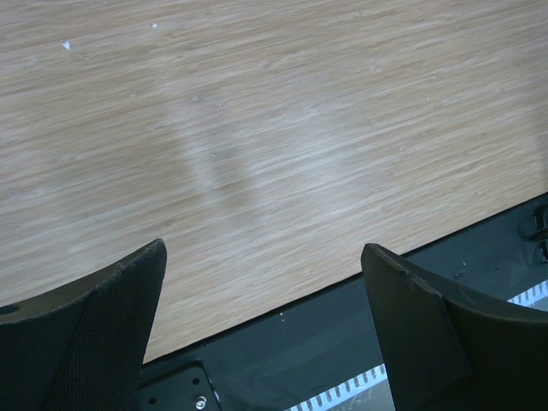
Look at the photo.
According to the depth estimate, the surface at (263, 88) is 291 mm from the camera.
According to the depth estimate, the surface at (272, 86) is 293 mm from the camera.
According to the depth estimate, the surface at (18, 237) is 257 mm from the camera.
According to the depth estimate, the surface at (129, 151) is 270 mm from the camera.
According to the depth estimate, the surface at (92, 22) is 250 mm from the camera.
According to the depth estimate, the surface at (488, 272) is 386 mm from the camera.
